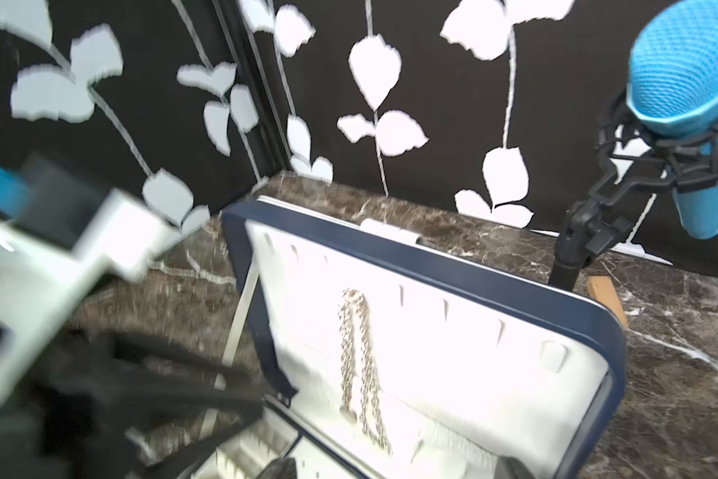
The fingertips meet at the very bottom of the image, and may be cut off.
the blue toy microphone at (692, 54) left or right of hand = right
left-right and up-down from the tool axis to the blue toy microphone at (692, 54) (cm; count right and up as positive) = [14.0, 11.2]
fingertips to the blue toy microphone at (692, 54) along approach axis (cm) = 11.8
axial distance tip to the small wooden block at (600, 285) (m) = 0.300
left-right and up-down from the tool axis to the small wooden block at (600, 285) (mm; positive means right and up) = [260, -90]
